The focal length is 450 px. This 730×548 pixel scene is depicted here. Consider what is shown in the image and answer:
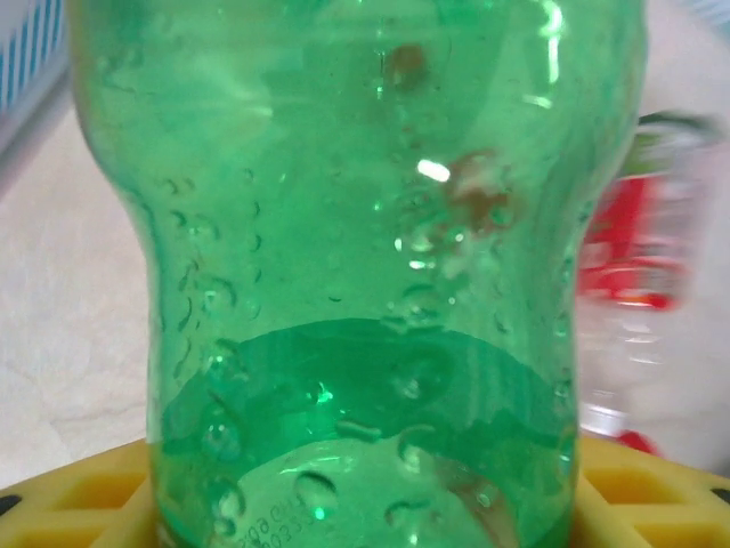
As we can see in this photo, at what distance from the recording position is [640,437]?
285 mm

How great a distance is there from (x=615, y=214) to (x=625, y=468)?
261mm

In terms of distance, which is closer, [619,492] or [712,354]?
[619,492]

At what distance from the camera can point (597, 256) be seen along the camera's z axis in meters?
0.291

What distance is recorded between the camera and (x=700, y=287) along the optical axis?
0.350 metres

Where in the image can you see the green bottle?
(376,285)

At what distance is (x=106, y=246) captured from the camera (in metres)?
0.264

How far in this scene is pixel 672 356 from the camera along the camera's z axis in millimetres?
337

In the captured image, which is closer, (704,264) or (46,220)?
(46,220)

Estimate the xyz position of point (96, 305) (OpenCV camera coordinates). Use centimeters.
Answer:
(-15.3, 1.7, 25.9)

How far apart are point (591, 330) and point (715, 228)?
0.478ft

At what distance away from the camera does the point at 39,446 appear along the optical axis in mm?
246

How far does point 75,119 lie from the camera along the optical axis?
26.6 centimetres

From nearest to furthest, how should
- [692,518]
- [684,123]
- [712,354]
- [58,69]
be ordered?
1. [692,518]
2. [684,123]
3. [58,69]
4. [712,354]

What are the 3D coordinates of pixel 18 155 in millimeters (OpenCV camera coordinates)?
(-207, -73, 269)

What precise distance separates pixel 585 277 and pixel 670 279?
1.85 inches

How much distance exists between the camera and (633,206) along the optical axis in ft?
0.915
